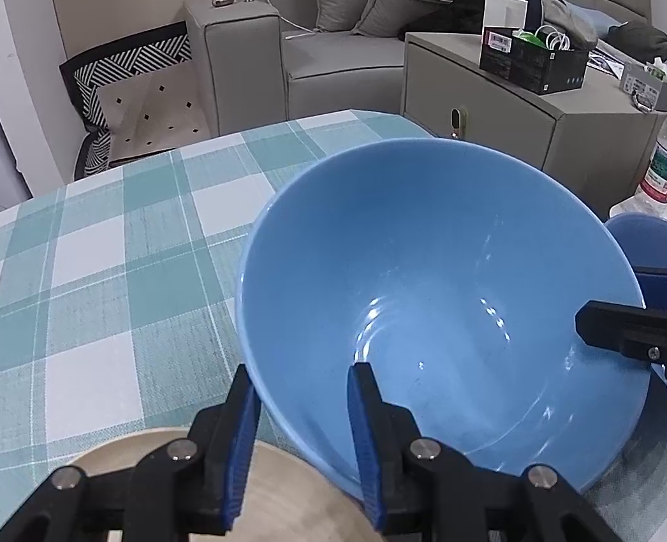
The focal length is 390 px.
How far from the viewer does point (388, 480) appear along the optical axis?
0.073 metres

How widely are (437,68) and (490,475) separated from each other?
75.8 centimetres

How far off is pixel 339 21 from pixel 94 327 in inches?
53.73

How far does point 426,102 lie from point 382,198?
0.662 m

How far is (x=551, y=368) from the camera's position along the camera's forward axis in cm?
16.5

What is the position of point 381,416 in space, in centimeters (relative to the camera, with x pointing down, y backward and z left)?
(3.7, -9.4, -1.2)

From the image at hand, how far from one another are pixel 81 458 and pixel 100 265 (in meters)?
0.195

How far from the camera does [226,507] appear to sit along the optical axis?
0.064 meters

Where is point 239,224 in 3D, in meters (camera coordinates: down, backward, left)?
(-0.042, -0.337, 0.083)

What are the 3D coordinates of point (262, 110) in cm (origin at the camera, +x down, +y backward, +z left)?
(-40.7, -92.1, 17.6)

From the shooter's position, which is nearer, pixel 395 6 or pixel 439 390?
pixel 439 390

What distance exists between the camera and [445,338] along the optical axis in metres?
0.198

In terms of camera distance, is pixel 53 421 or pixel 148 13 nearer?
pixel 53 421

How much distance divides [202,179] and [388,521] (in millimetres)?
385

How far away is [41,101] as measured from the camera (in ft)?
2.896

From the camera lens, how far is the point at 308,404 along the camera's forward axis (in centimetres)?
13.9

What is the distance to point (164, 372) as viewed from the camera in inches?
9.22

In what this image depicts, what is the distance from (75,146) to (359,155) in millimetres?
1474

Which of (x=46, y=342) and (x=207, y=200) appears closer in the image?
(x=46, y=342)

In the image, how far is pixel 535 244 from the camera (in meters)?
0.183

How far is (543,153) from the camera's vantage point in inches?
20.00

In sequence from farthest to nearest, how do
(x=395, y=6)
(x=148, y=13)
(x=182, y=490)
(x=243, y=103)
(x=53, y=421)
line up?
(x=148, y=13), (x=395, y=6), (x=243, y=103), (x=53, y=421), (x=182, y=490)

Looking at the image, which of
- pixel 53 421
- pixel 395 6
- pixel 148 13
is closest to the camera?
pixel 53 421
